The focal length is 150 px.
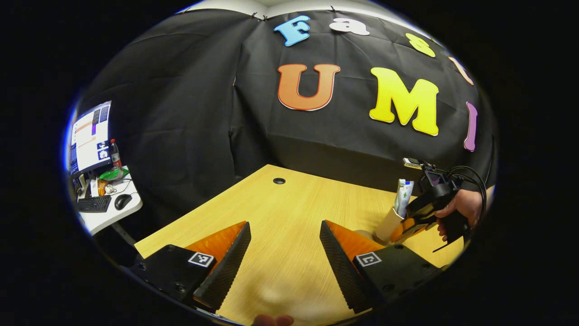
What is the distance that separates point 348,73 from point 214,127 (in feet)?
2.349

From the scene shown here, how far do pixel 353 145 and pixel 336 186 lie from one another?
8.24 inches

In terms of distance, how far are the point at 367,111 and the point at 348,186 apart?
37.1 cm

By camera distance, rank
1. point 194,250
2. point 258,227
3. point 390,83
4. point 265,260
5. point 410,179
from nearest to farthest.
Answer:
point 194,250, point 265,260, point 258,227, point 390,83, point 410,179

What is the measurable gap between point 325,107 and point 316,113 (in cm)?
5.0

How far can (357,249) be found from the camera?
85 millimetres

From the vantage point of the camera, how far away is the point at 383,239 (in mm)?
270

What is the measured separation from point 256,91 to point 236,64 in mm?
256

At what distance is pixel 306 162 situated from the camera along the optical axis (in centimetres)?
66.9

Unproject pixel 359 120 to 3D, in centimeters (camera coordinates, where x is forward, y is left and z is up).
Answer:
(52.1, -29.4, 21.9)

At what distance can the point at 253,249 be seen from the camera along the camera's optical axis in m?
0.267

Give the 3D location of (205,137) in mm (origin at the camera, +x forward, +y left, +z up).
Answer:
(641, 428, 174)

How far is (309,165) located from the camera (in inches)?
26.23

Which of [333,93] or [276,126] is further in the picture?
[276,126]

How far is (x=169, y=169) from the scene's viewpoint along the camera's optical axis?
0.540 m

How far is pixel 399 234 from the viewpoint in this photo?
22.8 cm

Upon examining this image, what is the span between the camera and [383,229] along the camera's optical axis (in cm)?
27.7

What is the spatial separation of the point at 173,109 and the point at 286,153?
613 mm

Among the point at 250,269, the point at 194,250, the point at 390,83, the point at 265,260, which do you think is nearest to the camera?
the point at 194,250

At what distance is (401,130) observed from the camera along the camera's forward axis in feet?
1.485

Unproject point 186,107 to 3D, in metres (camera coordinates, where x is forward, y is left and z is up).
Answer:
(0.505, 0.484, 0.322)

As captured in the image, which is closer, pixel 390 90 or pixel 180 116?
pixel 390 90

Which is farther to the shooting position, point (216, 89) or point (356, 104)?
point (216, 89)
